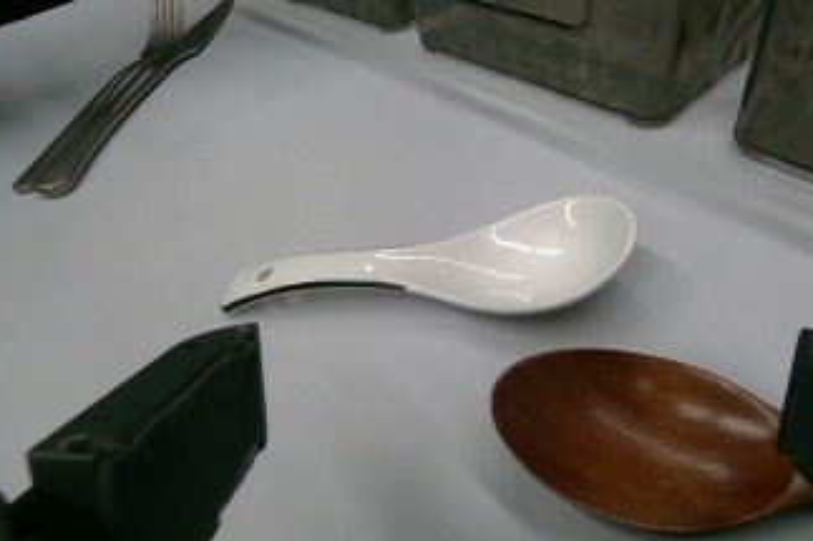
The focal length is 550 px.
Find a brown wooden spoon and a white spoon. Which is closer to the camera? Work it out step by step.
Brown wooden spoon: pixel (638, 434), depth ≈ 12.2 cm
White spoon: pixel (527, 265), depth ≈ 16.1 cm
Compare the depths: 12.2 < 16.1
Closer to the camera: brown wooden spoon
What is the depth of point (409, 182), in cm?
21.5
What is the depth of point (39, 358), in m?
0.185
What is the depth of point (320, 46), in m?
0.316
